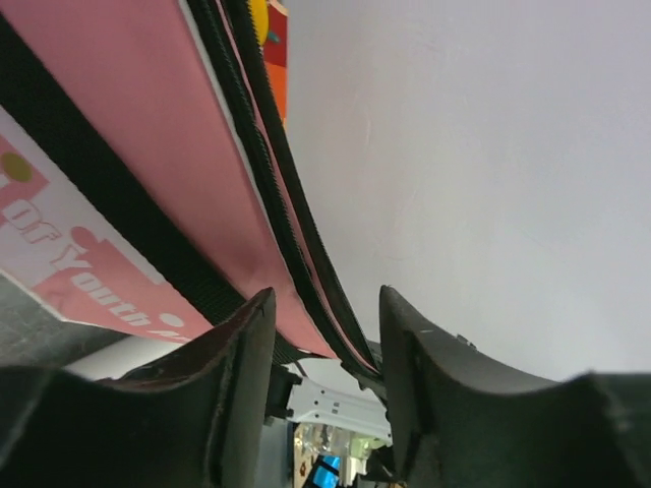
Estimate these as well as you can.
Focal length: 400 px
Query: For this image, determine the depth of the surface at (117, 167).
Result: 0.151m
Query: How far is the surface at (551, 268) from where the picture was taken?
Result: 0.730m
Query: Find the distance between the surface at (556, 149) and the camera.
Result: 0.680m
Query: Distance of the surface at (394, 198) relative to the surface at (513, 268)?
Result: 0.262m
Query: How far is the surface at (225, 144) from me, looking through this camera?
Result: 0.131m
